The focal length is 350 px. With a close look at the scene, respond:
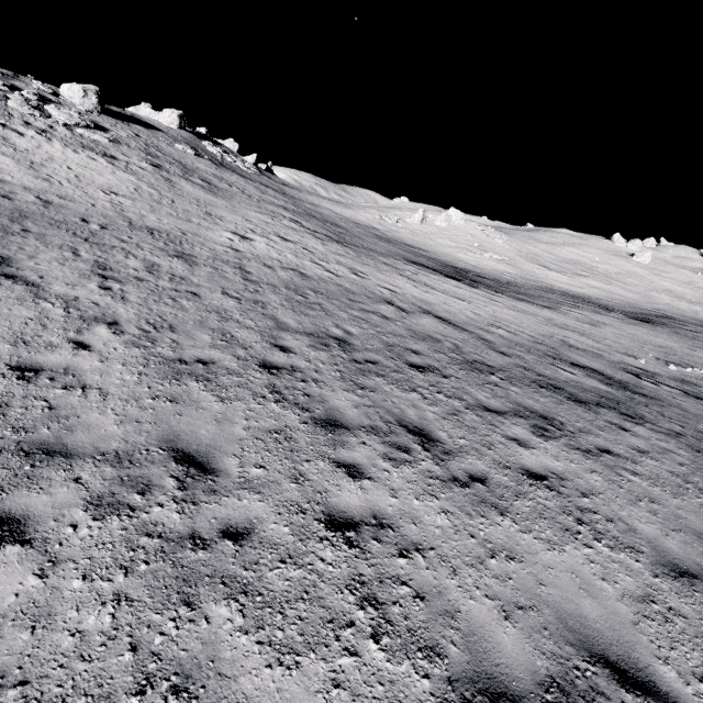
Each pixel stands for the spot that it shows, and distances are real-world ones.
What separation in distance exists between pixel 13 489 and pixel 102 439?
106cm

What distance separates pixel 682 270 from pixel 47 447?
4084 inches

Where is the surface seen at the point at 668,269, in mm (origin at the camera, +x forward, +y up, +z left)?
(73688, 17155, -66434)

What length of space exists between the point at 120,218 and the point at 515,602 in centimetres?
1881

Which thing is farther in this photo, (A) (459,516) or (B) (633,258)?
(B) (633,258)

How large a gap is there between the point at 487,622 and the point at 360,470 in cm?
247

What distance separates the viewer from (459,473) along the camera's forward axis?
618cm

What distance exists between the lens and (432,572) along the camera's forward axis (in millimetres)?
4363

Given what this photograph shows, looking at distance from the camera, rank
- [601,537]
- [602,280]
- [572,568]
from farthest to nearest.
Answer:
[602,280] > [601,537] > [572,568]

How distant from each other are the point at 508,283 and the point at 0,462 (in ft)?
124

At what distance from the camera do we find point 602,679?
3.73m

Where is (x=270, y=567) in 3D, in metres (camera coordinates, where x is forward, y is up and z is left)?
(3.96, -2.43, 0.91)

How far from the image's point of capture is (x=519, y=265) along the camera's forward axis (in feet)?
164

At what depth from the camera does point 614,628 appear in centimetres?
427

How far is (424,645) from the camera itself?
3.62m

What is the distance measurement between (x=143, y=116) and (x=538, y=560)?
63407mm

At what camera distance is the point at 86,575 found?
347 centimetres

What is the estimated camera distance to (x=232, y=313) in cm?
997

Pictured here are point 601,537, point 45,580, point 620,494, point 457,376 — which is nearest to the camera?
point 45,580

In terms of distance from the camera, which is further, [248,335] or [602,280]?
[602,280]

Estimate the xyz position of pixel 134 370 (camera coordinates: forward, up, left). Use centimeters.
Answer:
(659, -36, 407)

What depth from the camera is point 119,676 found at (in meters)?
2.88
